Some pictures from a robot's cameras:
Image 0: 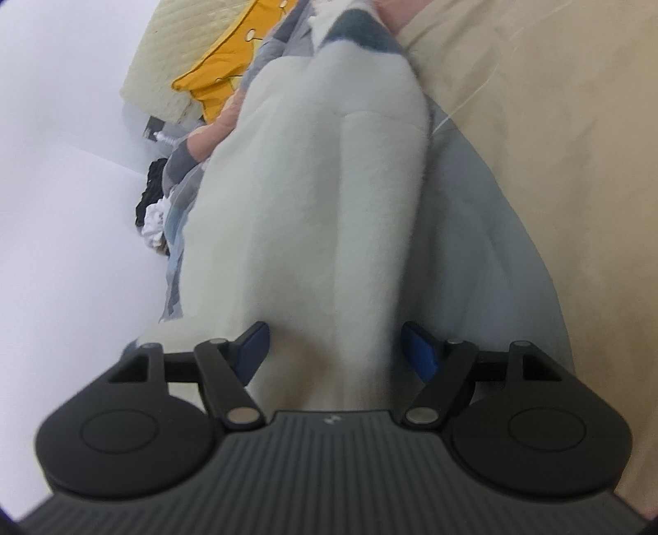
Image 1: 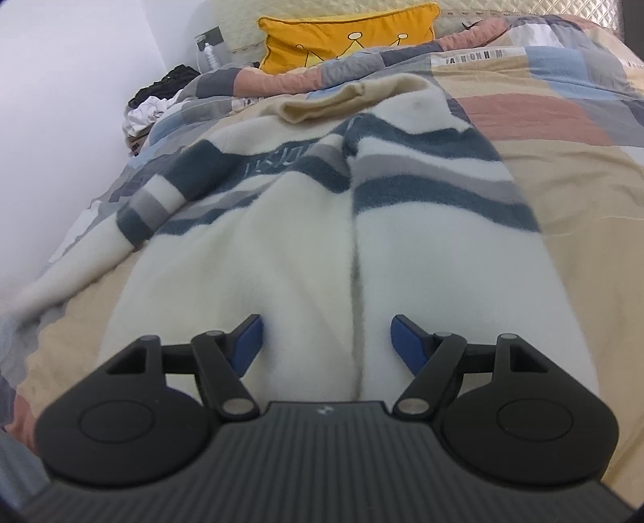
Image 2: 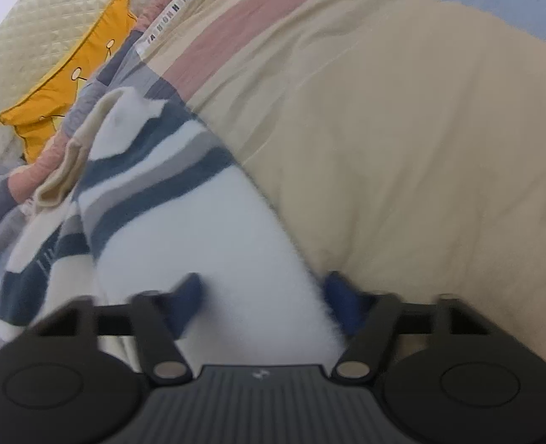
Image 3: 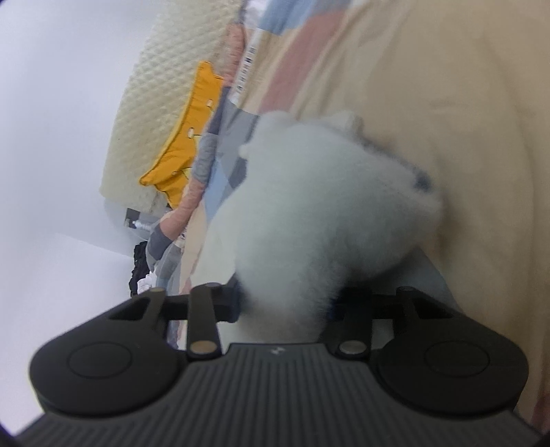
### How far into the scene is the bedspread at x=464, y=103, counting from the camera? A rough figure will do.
~12 centimeters

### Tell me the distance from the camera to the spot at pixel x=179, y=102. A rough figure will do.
~106 centimeters

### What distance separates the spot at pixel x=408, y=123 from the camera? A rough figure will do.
~16 centimeters

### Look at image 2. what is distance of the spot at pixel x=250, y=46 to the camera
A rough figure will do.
~35 centimeters

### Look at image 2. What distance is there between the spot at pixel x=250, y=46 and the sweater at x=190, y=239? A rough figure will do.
~27 centimeters

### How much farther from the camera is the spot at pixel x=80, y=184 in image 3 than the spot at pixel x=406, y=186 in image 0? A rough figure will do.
107 centimeters

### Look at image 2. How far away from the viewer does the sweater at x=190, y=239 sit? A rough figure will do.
~20 centimeters

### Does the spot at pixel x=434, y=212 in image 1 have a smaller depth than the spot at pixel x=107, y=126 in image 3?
yep

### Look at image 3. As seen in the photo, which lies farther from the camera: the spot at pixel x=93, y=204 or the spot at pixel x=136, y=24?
the spot at pixel x=93, y=204

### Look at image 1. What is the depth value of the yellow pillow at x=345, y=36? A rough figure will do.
~82 centimeters

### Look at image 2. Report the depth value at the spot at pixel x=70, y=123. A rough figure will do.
~66 centimeters

